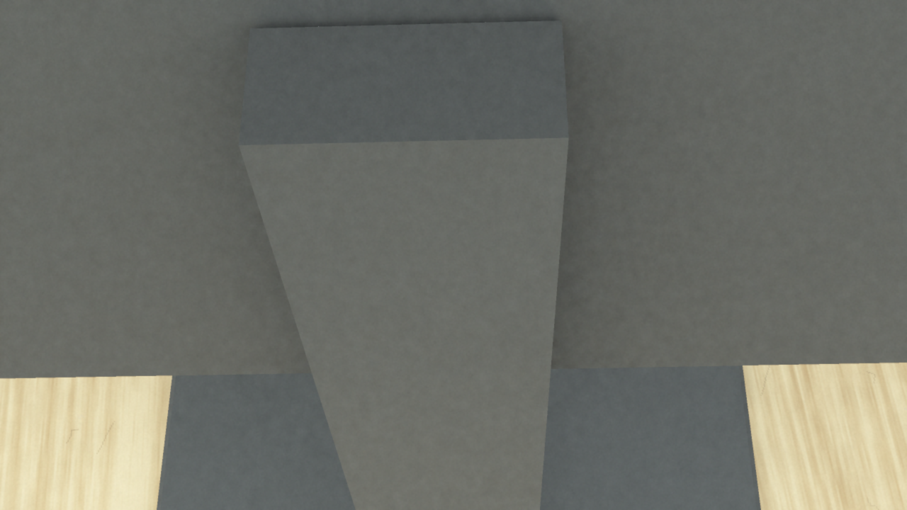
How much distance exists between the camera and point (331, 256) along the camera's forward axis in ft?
0.799

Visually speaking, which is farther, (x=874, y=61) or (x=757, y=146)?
(x=757, y=146)

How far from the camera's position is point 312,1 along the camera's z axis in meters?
0.219

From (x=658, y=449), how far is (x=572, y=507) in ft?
0.129

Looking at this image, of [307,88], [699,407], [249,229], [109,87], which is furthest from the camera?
[699,407]

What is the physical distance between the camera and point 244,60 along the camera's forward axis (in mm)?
233

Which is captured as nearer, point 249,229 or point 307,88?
point 307,88

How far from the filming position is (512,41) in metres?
0.220

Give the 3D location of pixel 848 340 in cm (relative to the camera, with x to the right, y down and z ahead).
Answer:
(10.6, 2.3, 33.8)

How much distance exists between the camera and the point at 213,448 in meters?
0.472

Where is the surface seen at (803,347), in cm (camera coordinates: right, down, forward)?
(9.5, 2.5, 34.2)

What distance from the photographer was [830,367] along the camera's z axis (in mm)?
490

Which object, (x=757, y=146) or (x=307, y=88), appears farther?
(x=757, y=146)

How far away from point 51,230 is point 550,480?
0.233 meters

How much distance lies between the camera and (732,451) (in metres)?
0.465

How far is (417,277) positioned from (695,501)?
0.241 m

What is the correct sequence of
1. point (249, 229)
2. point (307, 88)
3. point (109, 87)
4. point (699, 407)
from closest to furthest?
point (307, 88)
point (109, 87)
point (249, 229)
point (699, 407)

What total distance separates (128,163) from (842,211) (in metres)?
0.155

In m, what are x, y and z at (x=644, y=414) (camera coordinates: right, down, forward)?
(0.072, 0.060, 0.473)

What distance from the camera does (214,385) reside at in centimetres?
48.5

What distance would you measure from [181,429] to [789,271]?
0.259 metres

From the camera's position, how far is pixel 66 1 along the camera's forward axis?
0.719 ft

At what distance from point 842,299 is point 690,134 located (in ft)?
0.289
